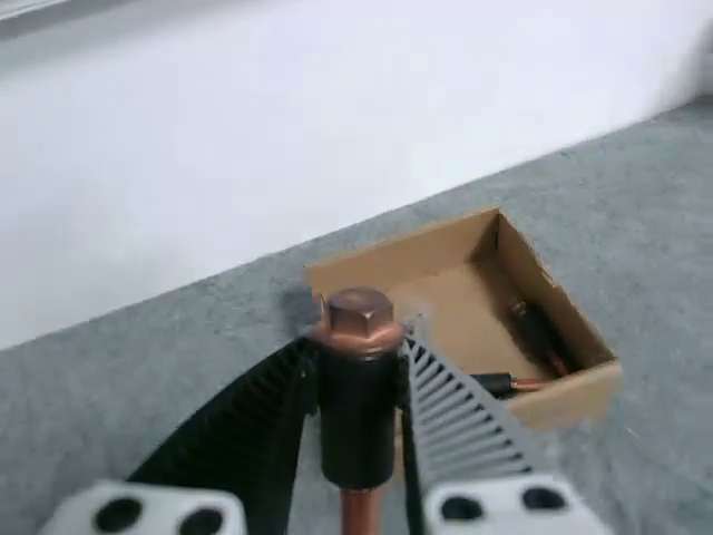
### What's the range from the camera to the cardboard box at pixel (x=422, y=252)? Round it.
39cm

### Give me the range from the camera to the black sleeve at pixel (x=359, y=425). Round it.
12cm

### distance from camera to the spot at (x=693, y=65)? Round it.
48cm

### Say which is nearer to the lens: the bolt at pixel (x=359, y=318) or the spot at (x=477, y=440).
the spot at (x=477, y=440)

